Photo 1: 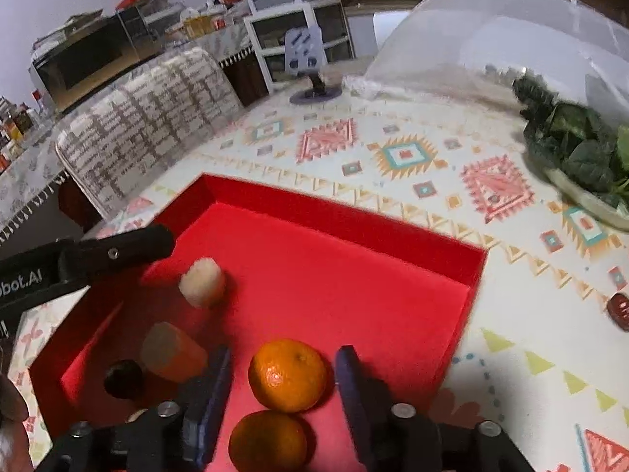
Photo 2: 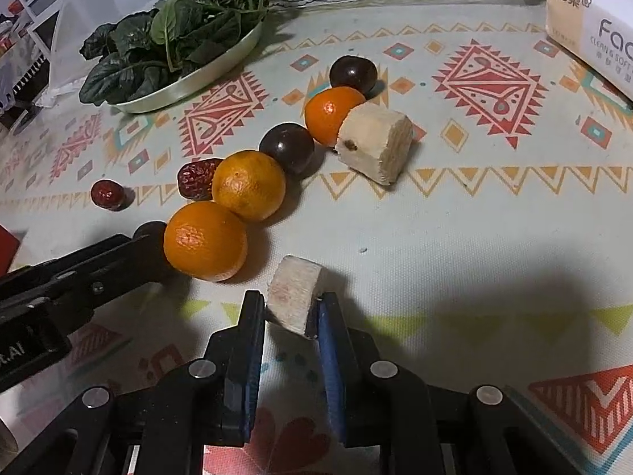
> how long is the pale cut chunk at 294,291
2.5 cm
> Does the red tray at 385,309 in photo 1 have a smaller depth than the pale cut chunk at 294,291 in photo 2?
no
